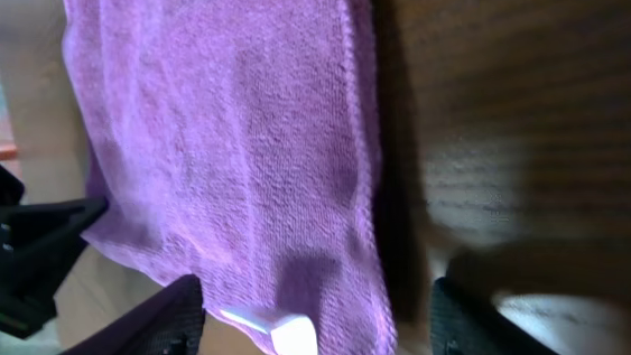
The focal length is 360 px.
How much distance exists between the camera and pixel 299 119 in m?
0.114

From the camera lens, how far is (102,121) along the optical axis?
0.258 m

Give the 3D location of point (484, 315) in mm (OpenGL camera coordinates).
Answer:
(33, -27, -71)

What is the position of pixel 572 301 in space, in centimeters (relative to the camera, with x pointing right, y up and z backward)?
(5.2, -2.5, -7.4)

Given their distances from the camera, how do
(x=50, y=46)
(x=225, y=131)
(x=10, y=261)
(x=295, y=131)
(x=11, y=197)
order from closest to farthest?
(x=295, y=131) < (x=225, y=131) < (x=10, y=261) < (x=11, y=197) < (x=50, y=46)

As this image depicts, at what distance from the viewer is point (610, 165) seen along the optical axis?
0.214ft

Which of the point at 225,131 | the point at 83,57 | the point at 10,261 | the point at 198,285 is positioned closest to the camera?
the point at 198,285

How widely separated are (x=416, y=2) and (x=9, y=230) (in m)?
0.302

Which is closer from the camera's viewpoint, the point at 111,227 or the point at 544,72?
the point at 544,72

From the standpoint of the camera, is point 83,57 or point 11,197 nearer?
point 83,57

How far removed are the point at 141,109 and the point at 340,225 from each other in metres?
0.152

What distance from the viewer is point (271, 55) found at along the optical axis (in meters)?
0.119

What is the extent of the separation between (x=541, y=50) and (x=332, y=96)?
0.051 m

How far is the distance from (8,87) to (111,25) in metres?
0.589

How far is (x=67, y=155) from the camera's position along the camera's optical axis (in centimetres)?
38.1

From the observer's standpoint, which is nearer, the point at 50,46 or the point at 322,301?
the point at 322,301

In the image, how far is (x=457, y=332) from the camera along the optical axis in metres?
0.076

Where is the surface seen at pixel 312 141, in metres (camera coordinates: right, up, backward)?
(-0.001, 0.011, -0.112)

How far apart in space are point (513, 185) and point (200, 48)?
12.7 centimetres

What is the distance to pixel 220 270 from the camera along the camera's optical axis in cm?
17.4

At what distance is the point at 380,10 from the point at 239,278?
122 millimetres

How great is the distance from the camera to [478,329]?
67mm

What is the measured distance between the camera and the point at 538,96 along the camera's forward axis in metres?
0.071
